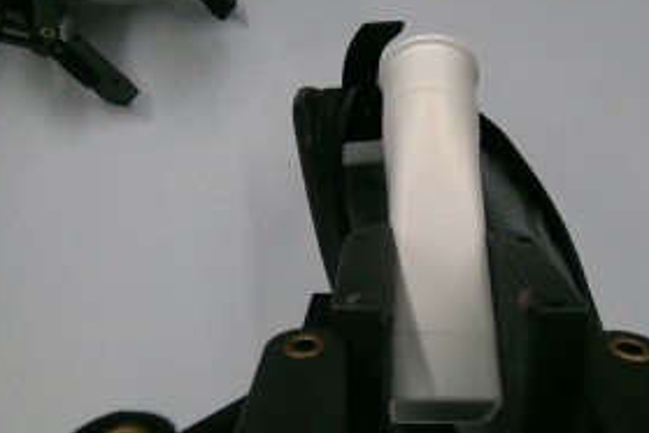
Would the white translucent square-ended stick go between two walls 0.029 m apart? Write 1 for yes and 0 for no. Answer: 1
